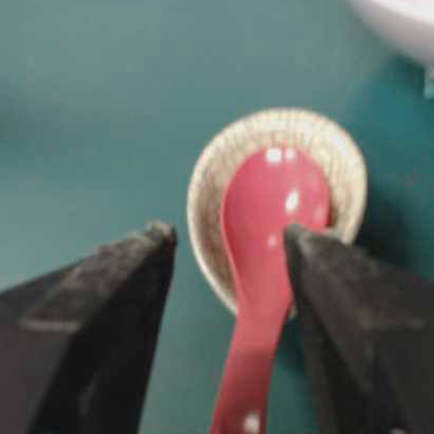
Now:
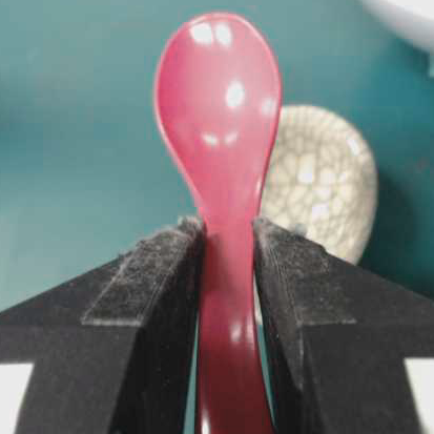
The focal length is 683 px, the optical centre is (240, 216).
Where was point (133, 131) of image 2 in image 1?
[122, 136]
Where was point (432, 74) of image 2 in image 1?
[427, 93]
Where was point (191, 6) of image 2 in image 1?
[190, 23]
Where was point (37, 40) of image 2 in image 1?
[33, 47]
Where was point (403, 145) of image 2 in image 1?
[395, 159]
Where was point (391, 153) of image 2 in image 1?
[383, 167]
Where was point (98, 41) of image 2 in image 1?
[94, 51]
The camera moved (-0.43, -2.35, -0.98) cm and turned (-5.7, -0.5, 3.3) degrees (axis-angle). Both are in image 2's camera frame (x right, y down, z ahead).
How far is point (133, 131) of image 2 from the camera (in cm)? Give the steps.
Same point in image 1: (122, 136)
Lens distortion: small
Without the rotation = (122, 136) rotated by (5.7, 0.5, -3.3) degrees = (120, 73)
Parallax in y = 73 - 131 = -58 px
Pixels from centre = 73 - 216 = -143 px
Depth = (focal length * move down - pixels from centre * move ahead) / parallax = (683 * (-2.35) - (-143) * (-0.98)) / (-58) = (-1605.05 - 140.14) / (-58) = -1745.19 / (-58) = 30.1 cm
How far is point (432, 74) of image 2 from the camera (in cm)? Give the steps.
Same point in image 1: (427, 93)
Lens distortion: small
Without the rotation = (427, 93) rotated by (5.7, 0.5, -3.3) degrees = (428, 10)
Parallax in y = 10 - 74 = -64 px
Pixels from centre = 10 - 216 = -206 px
Depth = (focal length * move down - pixels from centre * move ahead) / parallax = (683 * (-2.35) - (-206) * (-0.98)) / (-64) = (-1605.05 - 201.88) / (-64) = -1806.93 / (-64) = 28.2 cm
